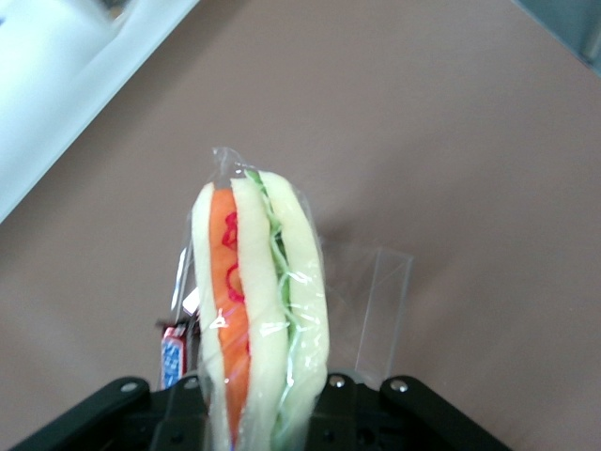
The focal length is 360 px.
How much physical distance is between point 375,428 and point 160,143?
466 mm

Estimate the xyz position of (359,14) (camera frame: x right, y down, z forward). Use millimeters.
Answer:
(68, -266, 451)

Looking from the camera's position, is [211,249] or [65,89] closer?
[211,249]

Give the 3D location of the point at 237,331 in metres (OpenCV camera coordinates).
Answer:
(-0.021, 0.033, 0.114)

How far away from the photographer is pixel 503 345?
0.43 meters

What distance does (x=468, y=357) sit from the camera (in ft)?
1.44

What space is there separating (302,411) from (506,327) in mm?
419

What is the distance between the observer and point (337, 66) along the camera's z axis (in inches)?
17.81

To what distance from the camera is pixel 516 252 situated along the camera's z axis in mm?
434

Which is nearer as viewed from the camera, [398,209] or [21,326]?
[398,209]

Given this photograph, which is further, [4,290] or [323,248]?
[4,290]

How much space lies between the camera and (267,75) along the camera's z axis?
45.9cm

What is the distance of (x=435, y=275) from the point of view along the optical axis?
1.449ft

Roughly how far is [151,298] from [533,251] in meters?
0.48

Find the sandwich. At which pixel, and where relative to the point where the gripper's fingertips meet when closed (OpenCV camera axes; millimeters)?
[259,311], offset (-4, -26, -40)

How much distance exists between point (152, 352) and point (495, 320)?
0.43 metres

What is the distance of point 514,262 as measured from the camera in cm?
43.4

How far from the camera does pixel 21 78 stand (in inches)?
18.59
